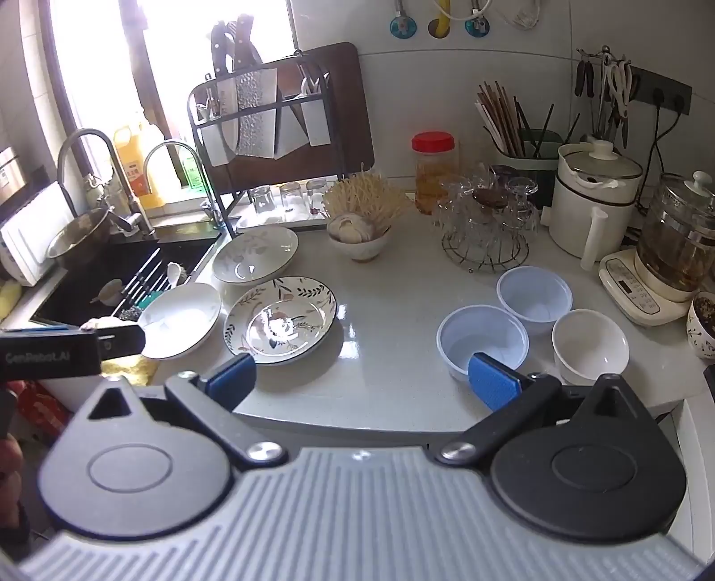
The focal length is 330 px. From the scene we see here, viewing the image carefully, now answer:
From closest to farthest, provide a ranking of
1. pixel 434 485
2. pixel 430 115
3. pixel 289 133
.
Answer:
pixel 434 485 → pixel 289 133 → pixel 430 115

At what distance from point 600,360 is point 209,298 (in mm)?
648

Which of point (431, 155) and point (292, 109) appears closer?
point (292, 109)

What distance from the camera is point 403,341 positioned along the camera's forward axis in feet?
1.527

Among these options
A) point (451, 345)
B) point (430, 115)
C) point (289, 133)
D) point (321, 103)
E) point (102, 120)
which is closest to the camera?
point (451, 345)

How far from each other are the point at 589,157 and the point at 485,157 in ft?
0.779

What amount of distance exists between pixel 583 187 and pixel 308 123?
51.3 centimetres

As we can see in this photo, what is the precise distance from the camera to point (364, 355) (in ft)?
1.496

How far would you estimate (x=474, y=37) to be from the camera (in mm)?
534

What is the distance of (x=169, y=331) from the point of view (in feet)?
1.757

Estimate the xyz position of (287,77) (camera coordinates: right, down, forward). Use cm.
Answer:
(-14.4, -38.4, 54.3)

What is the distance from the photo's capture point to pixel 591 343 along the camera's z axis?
0.385 m

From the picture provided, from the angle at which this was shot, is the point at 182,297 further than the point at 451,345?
Yes

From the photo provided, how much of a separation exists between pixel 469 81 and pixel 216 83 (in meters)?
0.525

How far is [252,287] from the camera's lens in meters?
0.608

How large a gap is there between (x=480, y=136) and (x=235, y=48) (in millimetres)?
552

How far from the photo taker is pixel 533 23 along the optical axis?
469 millimetres

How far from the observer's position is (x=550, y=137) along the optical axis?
0.608 metres

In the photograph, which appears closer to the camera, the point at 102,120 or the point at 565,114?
the point at 565,114

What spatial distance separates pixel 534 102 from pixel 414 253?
1.494 feet

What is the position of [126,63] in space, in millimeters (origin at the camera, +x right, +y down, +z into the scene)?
(-811, -735, 735)

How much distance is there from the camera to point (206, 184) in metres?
0.752

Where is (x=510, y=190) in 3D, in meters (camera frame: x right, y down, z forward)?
(0.252, -0.148, 0.515)
